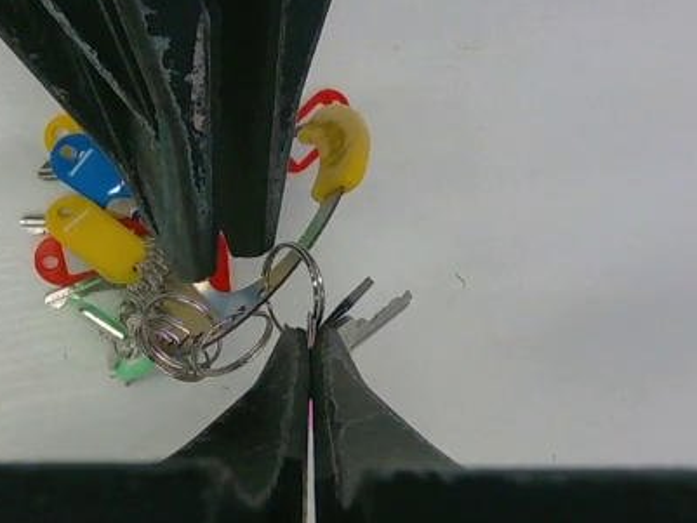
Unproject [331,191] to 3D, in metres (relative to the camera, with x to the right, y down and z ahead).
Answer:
(-0.005, -0.019, 0.190)

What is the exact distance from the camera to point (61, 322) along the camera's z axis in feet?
0.904

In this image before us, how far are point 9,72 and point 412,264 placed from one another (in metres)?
0.203

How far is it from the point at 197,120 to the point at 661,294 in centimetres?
38.8

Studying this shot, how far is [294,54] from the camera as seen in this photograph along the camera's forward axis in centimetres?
11.9

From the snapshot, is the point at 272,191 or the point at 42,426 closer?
the point at 272,191

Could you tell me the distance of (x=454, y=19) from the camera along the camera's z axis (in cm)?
35.5

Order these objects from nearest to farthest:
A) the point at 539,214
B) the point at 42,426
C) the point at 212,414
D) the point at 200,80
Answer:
the point at 200,80 → the point at 42,426 → the point at 212,414 → the point at 539,214

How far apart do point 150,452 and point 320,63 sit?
0.195 m

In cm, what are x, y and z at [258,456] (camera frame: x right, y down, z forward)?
(-1.1, 2.3, 7.9)

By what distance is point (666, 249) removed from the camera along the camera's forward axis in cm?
43.1

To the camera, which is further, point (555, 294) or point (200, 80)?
point (555, 294)

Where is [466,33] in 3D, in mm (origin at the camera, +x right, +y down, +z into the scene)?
(62, -120, 359)

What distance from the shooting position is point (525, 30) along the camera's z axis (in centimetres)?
37.6

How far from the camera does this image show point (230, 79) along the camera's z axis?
0.119 meters

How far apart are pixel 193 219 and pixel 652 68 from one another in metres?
0.377

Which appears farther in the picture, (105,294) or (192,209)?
(105,294)

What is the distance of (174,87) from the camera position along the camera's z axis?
0.356ft

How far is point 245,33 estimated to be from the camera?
0.373ft

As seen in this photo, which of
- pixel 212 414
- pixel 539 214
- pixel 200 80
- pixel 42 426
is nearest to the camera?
pixel 200 80

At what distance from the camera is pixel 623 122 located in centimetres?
41.1

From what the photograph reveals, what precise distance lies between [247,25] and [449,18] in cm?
26.5

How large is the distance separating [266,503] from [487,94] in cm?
34.9
